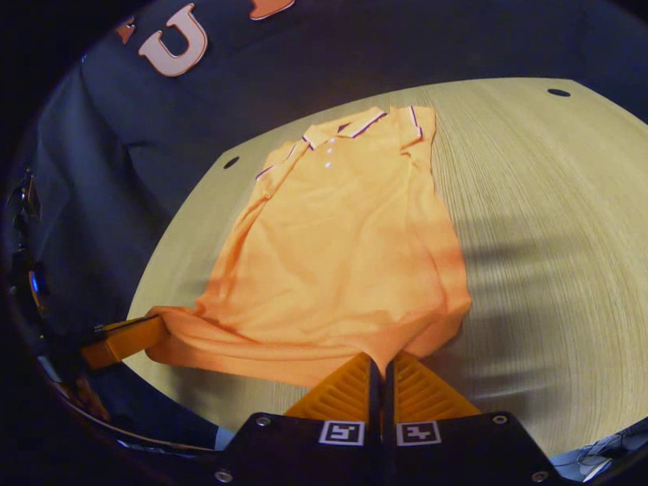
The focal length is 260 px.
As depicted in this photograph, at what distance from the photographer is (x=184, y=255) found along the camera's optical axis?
0.432 m

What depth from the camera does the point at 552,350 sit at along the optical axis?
0.342 feet

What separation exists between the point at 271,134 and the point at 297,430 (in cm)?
74.6

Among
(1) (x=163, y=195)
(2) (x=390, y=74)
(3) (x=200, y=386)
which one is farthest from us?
(1) (x=163, y=195)

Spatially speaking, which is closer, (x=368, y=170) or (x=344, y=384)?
(x=344, y=384)

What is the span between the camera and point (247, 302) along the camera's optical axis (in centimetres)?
26.3

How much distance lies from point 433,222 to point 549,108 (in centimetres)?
35.9

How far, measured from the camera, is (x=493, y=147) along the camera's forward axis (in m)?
0.248

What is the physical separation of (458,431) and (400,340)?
3.70 inches

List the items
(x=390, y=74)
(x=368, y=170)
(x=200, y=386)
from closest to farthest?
1. (x=200, y=386)
2. (x=368, y=170)
3. (x=390, y=74)

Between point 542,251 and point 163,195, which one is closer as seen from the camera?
point 542,251

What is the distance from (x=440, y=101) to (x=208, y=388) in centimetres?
62.7

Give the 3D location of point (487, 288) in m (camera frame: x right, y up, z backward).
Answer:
(0.119, -0.039, -0.159)

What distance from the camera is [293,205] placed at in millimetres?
341

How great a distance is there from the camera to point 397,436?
5.8cm

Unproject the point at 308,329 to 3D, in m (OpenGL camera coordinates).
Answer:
(-0.015, -0.083, -0.209)

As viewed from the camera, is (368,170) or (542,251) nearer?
(542,251)

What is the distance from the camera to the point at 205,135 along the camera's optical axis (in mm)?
737

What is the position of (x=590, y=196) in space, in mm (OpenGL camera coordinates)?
(253, 56, -143)

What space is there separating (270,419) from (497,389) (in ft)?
0.458

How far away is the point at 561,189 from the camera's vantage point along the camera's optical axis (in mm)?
167

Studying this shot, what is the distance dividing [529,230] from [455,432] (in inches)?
7.60

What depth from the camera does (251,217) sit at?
0.365 metres
